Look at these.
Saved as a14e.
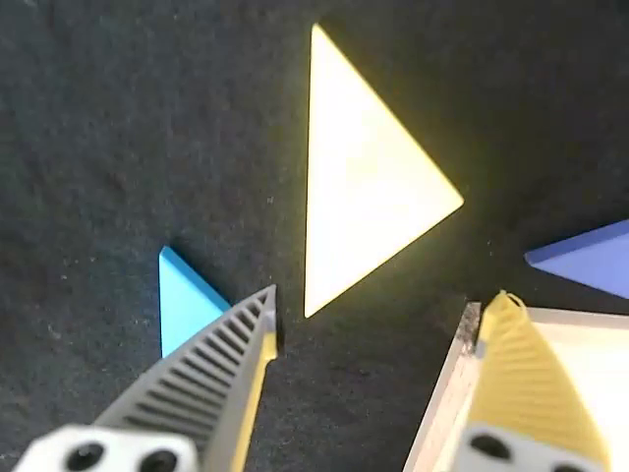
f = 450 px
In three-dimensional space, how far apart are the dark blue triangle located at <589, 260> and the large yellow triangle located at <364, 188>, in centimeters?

7.6 centimetres

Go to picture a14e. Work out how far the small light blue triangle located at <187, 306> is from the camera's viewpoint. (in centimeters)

15.2 centimetres

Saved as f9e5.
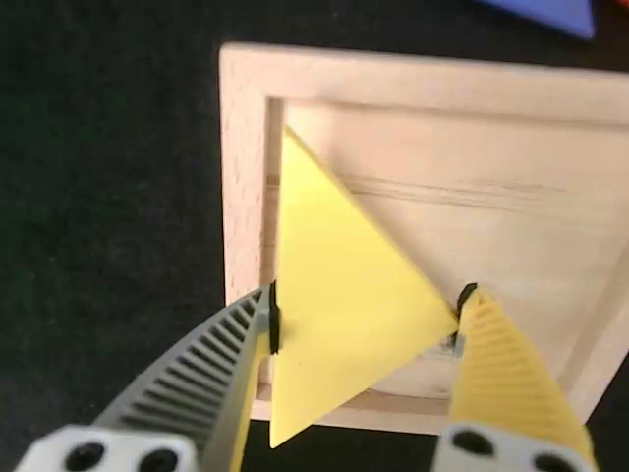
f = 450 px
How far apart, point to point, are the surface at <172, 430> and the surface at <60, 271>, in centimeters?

8.0 centimetres

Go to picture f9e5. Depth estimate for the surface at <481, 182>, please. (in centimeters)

11.3 centimetres

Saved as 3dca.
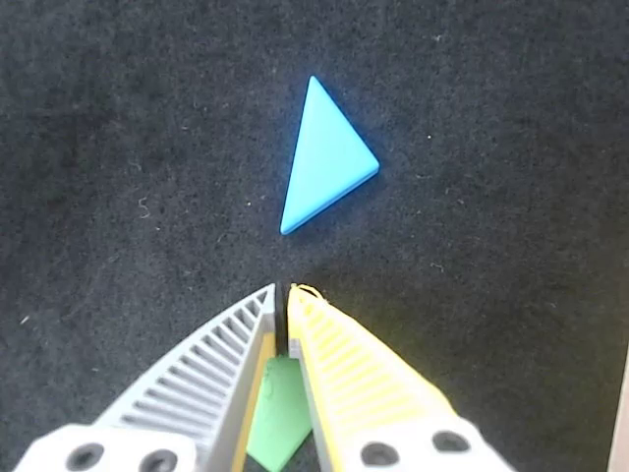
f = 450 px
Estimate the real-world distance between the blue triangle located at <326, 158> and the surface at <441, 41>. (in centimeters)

5.1 centimetres

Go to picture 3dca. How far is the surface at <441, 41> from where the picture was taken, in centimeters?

13.4 centimetres

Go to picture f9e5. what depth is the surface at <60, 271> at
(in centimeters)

13.5 centimetres

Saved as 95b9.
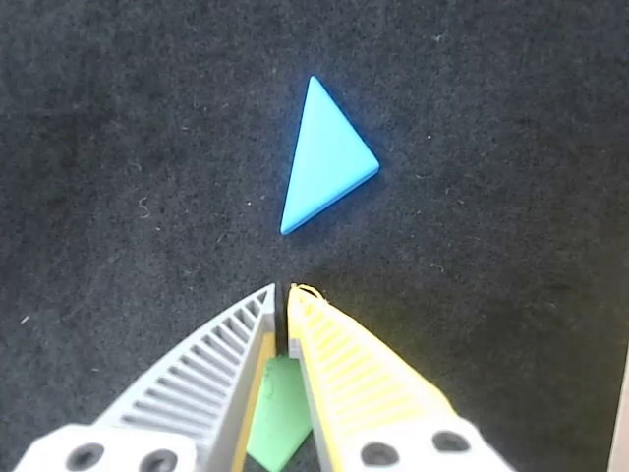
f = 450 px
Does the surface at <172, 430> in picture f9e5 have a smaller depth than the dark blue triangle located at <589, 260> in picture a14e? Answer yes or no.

yes

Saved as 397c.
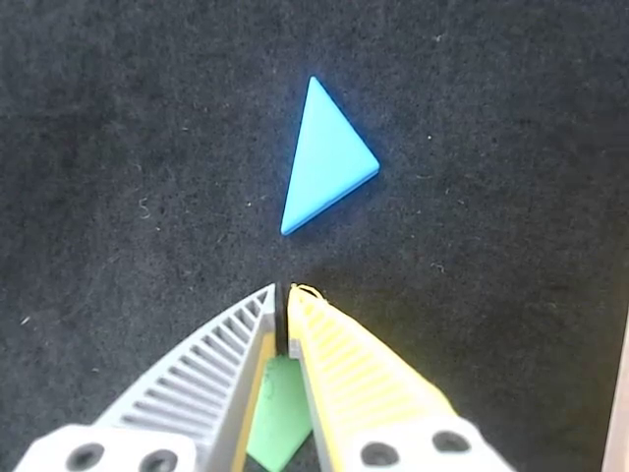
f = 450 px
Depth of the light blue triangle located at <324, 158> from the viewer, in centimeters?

12.6 centimetres

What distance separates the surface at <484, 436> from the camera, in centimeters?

12.5 centimetres

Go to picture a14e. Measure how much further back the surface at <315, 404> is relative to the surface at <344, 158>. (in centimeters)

5.8 centimetres

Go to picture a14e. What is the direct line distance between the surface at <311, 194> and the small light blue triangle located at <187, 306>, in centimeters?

5.8 centimetres

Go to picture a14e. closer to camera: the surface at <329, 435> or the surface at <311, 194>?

the surface at <311, 194>

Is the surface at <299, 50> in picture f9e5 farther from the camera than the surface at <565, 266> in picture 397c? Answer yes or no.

no

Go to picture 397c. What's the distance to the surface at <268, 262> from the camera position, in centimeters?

13.4 centimetres

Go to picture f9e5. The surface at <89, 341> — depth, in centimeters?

14.9 centimetres

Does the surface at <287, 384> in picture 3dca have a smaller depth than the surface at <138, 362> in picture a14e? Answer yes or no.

yes

